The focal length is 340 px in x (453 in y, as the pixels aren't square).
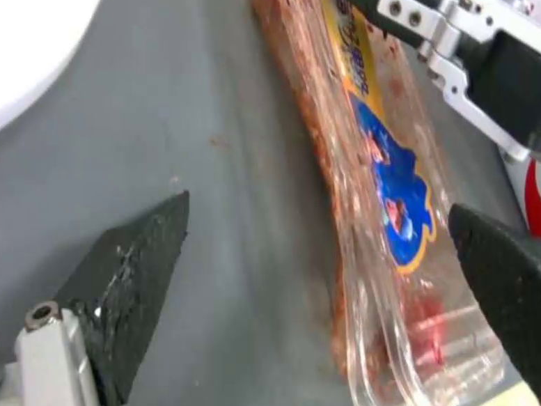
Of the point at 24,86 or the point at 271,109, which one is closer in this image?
the point at 24,86

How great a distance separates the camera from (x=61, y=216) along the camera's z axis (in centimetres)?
10.9

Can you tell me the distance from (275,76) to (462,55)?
3.61 inches

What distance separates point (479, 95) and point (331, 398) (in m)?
0.122

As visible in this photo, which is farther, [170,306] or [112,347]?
[170,306]

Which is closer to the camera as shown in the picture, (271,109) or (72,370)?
(72,370)

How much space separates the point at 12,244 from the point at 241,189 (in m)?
0.079

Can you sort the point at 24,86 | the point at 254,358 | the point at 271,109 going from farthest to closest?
1. the point at 271,109
2. the point at 254,358
3. the point at 24,86

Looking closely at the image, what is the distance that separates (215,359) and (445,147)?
0.256 metres

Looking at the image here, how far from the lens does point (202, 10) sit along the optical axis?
6.66 inches

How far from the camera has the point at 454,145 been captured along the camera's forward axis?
0.298 m

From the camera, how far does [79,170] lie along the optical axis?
0.117 metres

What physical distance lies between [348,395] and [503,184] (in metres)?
0.300

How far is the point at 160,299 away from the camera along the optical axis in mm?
103

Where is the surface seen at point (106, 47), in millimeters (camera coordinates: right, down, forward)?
(-65, -46, 137)

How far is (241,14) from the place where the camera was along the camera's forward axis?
0.183 m

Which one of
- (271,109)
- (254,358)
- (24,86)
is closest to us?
(24,86)

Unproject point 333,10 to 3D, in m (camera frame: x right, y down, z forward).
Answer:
(0.032, -0.074, 0.170)

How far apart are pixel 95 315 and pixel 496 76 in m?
0.166

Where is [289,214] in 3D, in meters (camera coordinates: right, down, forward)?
(0.009, 0.004, 0.156)

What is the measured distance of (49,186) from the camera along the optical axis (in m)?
0.111

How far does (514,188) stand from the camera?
333 mm

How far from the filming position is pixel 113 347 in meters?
0.079
